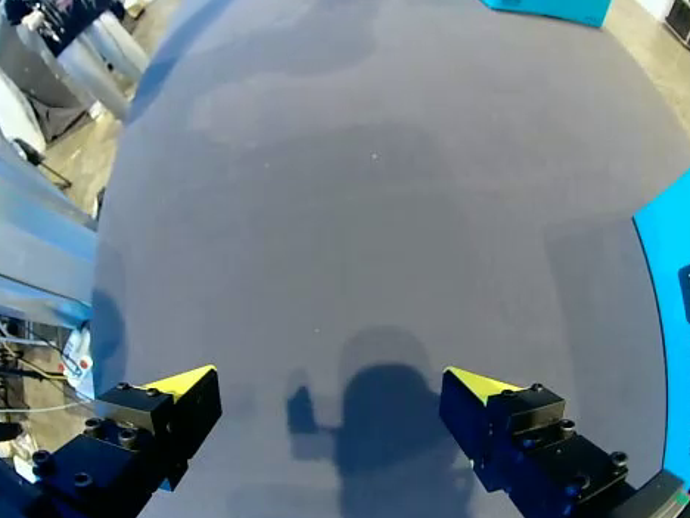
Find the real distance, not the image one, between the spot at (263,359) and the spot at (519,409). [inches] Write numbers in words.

Eight inches

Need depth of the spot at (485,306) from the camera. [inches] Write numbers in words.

Nine inches

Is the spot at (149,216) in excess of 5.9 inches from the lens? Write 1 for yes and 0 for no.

1

